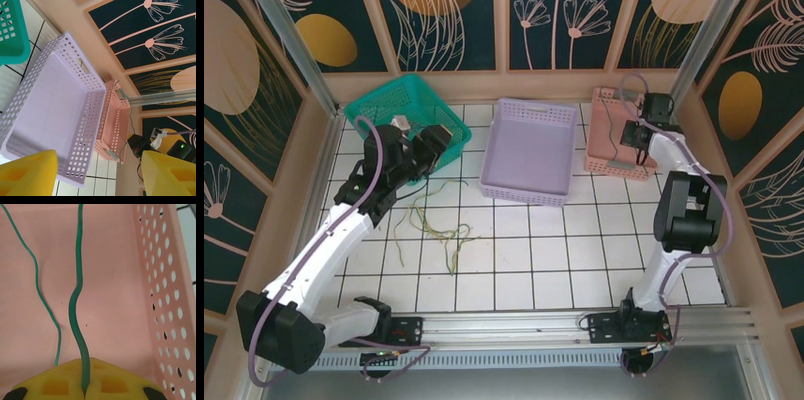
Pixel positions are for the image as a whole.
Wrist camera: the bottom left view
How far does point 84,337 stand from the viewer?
20.4 centimetres

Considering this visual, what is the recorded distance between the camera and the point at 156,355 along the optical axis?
0.646ft

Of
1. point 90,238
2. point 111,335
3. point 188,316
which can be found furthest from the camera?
point 90,238

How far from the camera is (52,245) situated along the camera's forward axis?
22.8 centimetres

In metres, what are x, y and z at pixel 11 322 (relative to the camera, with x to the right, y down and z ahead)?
(-0.099, 0.023, 0.204)

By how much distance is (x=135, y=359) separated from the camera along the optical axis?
0.202 meters

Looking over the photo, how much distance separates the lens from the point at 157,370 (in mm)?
195

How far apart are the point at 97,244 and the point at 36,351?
0.479ft

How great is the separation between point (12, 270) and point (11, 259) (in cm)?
1.4

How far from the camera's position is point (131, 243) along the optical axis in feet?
0.761

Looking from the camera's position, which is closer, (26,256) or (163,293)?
(163,293)

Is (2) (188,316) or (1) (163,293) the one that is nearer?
(2) (188,316)

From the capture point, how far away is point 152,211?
0.635ft

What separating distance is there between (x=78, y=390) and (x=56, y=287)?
16.7 cm

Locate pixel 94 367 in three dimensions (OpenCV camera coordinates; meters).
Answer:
(-0.002, 0.028, 0.079)

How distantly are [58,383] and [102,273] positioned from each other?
0.548 feet

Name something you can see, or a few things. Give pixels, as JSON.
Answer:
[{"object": "green cable", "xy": [79, 242]}]

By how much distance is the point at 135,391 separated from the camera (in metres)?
0.063
